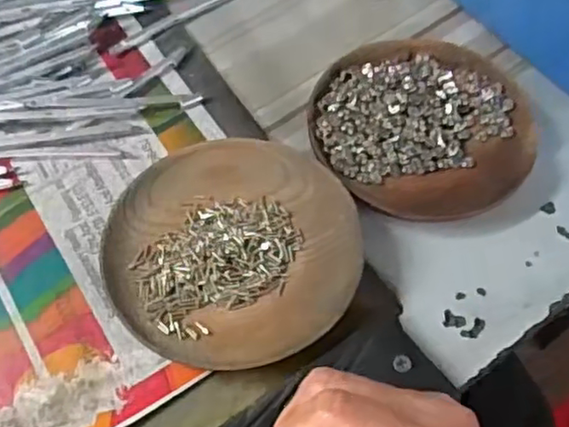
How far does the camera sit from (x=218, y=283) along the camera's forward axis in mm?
286

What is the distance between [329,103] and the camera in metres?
0.333

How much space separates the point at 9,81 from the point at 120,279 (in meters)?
0.140

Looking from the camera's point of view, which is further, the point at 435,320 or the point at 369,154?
the point at 369,154

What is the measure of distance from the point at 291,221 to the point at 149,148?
0.297 ft

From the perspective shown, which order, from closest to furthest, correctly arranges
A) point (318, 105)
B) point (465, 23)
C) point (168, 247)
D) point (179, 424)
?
1. point (179, 424)
2. point (168, 247)
3. point (318, 105)
4. point (465, 23)

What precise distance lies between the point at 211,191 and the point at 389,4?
17.9cm

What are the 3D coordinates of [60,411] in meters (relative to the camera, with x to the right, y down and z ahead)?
(-0.093, 0.082, 0.265)

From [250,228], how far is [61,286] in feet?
0.300

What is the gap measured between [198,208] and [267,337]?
76mm

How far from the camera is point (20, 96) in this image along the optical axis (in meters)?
0.341

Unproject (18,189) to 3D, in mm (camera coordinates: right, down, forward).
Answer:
(-134, -12, 323)

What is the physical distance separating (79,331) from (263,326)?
0.083 meters

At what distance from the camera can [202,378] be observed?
271 mm

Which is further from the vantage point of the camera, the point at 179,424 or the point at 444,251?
the point at 444,251

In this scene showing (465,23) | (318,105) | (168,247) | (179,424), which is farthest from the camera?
(465,23)

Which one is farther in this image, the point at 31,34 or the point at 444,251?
the point at 31,34

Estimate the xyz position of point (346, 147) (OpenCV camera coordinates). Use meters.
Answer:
(0.031, -0.034, 0.320)

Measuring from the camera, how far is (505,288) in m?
0.297

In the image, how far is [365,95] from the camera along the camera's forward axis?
1.092ft

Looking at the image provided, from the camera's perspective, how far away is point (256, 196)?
1.032 ft

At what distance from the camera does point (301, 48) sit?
382mm

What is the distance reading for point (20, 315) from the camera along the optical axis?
28.8cm
